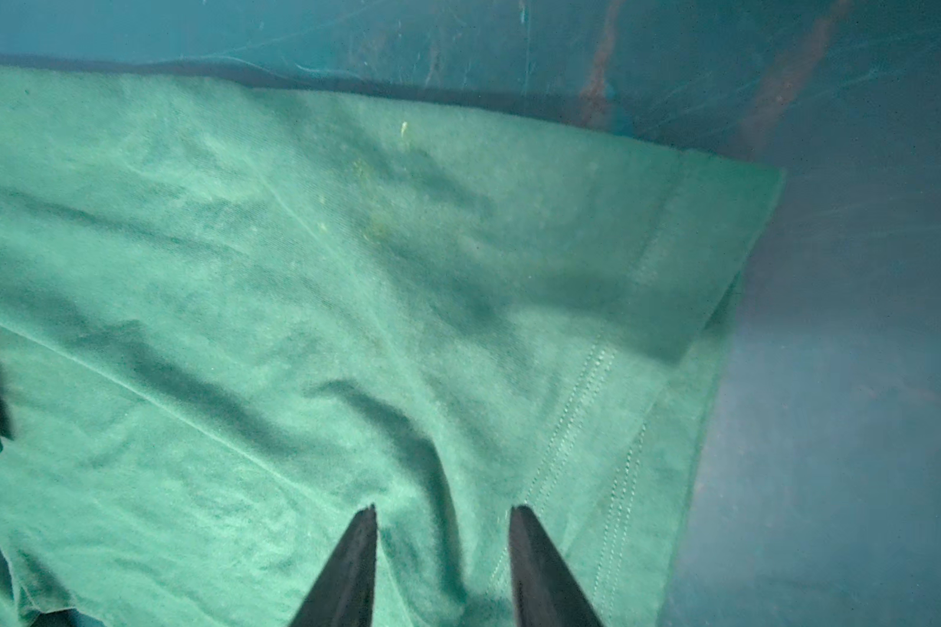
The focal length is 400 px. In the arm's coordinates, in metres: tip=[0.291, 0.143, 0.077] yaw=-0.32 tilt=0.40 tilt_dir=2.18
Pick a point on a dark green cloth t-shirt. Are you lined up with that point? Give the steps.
Dark green cloth t-shirt: at (231, 311)
Spot straight below the gripper: (482, 414)
Gap right in the image ≈ -0.114 m
Gap up in the image ≈ 0.031 m
Image right, in the arm's axes = (cos(yaw), sin(yaw)) = (cos(-0.32), sin(-0.32)) = (0.949, -0.315)
Image up, in the arm's axes = (-sin(yaw), cos(yaw)) = (0.315, 0.949)
Move = gap right × image right + gap up × image up = -0.114 × (0.949, -0.315) + 0.031 × (0.315, 0.949) = (-0.098, 0.065) m
New position = tip + move = (0.291, 0.143) + (-0.098, 0.065) = (0.193, 0.208) m
Length of the move = √((-0.098)² + 0.065²) = 0.118 m
Lined up (within 0.02 m)? 0.118 ≥ 0.02, so no
